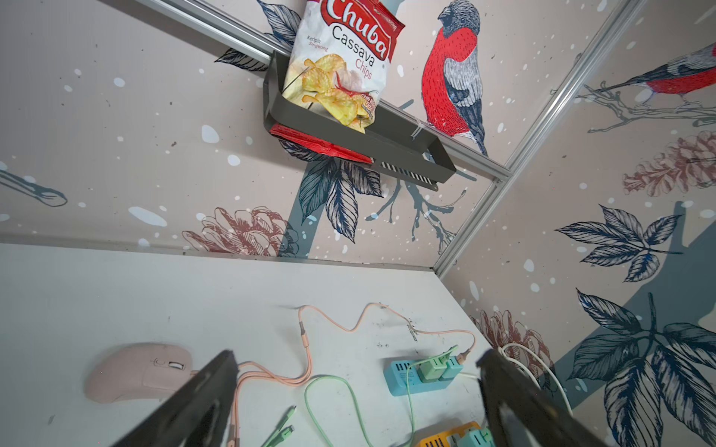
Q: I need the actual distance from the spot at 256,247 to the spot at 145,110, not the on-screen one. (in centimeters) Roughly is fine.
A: 34 cm.
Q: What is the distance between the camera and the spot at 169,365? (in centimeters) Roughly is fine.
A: 34 cm.
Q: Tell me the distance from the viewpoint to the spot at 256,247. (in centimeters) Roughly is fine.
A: 64 cm.
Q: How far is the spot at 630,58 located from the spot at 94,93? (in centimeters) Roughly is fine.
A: 115 cm.
